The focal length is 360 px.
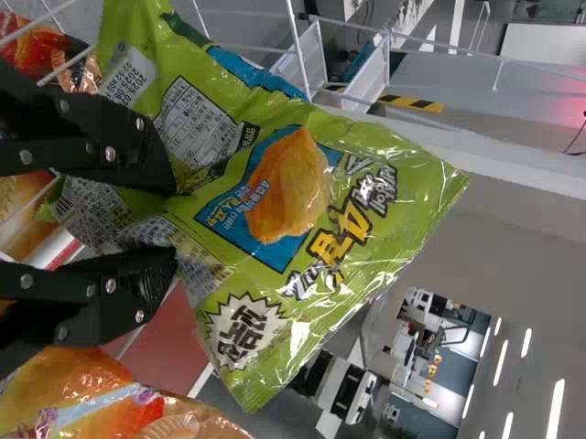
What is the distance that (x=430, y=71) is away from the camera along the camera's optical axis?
2.055 m

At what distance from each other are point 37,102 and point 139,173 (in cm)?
3.9

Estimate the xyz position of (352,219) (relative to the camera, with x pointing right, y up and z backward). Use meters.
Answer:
(0.022, -0.001, -0.144)

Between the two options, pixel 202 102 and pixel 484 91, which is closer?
pixel 202 102

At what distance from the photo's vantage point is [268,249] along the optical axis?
13.4 cm

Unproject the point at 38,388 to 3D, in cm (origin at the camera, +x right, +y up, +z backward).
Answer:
(-8.6, -5.7, -12.0)

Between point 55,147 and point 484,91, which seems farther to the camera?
point 484,91

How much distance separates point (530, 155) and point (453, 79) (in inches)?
79.26

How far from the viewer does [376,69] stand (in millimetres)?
1755

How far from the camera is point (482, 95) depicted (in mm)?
1775

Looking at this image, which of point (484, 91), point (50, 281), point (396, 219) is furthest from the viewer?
point (484, 91)

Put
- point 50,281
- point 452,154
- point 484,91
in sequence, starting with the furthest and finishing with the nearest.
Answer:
point 484,91, point 452,154, point 50,281

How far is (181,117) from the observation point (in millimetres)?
156

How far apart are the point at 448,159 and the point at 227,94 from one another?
133 mm

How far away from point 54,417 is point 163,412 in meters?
0.035

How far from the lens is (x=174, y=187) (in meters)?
0.152

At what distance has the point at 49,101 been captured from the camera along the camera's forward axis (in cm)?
10.2

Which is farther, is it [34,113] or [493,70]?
[493,70]

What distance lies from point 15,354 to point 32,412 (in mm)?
35

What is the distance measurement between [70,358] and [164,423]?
41 mm

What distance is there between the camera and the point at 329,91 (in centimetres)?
156.8

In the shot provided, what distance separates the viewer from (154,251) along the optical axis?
14.2 cm

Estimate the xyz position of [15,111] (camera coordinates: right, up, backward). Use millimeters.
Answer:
(-80, 30, -101)
